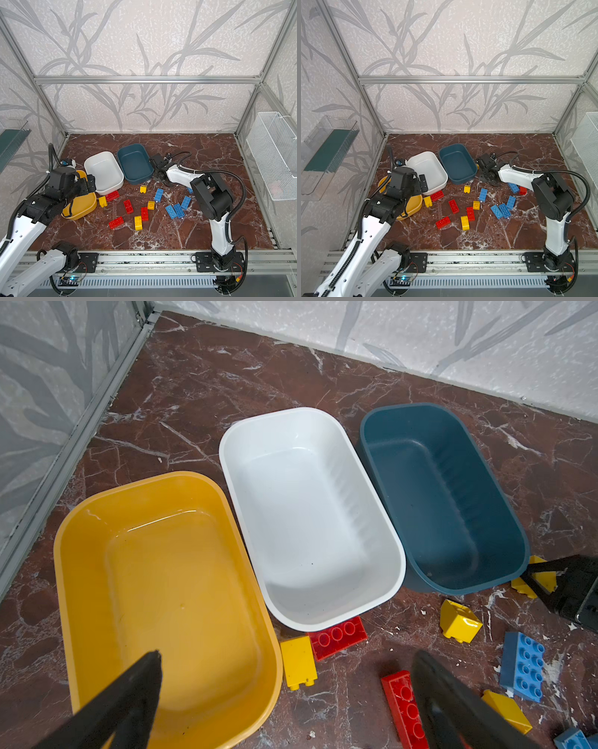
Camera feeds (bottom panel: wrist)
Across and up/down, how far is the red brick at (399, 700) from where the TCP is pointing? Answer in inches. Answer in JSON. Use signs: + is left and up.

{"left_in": -5.0, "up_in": -7.7}

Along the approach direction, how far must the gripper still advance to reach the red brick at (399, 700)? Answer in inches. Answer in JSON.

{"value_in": 4.0}

